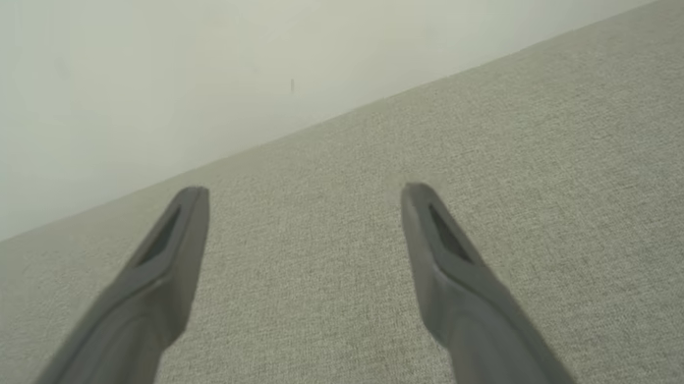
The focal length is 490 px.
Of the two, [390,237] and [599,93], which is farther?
[599,93]

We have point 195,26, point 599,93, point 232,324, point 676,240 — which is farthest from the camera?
point 195,26

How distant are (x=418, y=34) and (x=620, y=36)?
25.1 cm

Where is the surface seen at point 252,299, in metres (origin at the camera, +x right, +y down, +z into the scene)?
(-0.053, 0.063, 0.282)

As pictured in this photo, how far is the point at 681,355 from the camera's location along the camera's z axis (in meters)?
0.18

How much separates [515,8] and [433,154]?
0.34 meters

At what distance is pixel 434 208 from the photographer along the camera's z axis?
10.1cm

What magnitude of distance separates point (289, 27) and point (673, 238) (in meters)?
0.49

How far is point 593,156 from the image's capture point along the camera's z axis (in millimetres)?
274

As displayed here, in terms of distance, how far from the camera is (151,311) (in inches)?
3.16

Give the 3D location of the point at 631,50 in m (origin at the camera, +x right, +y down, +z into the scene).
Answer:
(0.217, -0.106, 0.360)

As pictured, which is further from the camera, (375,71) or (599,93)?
(375,71)

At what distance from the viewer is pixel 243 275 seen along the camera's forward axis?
11.97 inches

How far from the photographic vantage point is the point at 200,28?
594 mm

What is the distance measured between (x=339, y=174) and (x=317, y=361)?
162 millimetres

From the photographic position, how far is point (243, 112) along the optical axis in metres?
0.65

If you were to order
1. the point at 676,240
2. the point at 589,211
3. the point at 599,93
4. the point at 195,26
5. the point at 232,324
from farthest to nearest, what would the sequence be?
the point at 195,26 → the point at 599,93 → the point at 232,324 → the point at 589,211 → the point at 676,240

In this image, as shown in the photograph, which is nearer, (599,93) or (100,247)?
(599,93)

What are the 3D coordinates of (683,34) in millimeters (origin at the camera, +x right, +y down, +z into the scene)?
(250, -115, 351)

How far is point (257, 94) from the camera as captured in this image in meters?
0.64

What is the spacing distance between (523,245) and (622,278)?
46 millimetres

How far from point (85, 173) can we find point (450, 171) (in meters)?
0.60

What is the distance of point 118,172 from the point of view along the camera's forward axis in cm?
70.2
